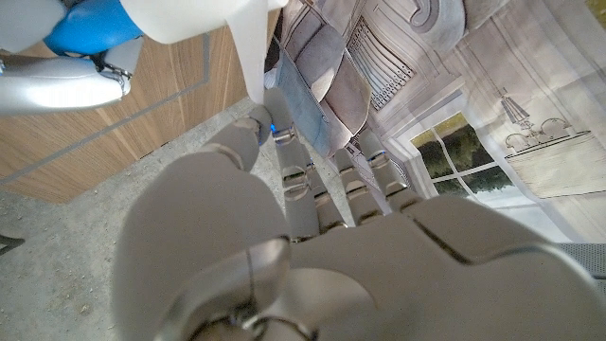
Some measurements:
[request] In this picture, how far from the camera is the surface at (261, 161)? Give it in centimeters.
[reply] 86.7 cm.
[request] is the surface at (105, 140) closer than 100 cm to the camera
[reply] Yes.
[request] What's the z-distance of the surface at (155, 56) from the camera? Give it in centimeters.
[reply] 43.5 cm, roughly.
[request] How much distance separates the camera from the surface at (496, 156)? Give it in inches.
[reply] I'd estimate 17.1 in.
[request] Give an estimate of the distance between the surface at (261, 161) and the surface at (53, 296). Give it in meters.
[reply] They're about 0.668 m apart.
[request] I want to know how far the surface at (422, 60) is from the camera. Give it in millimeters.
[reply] 468 mm from the camera.
